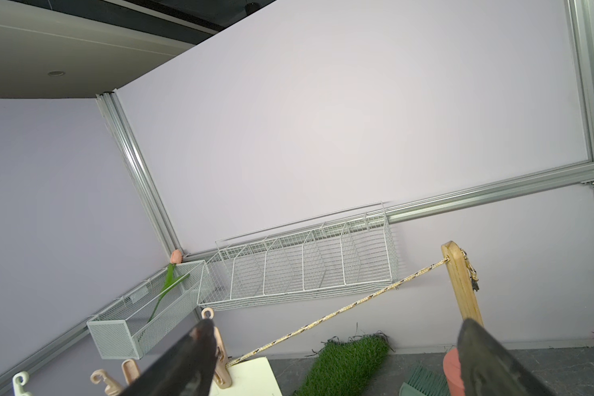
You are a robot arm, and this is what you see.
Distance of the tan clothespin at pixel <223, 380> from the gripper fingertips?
26.6cm
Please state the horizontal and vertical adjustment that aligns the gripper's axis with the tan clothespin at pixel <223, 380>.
11.8cm to the left / 21.4cm down
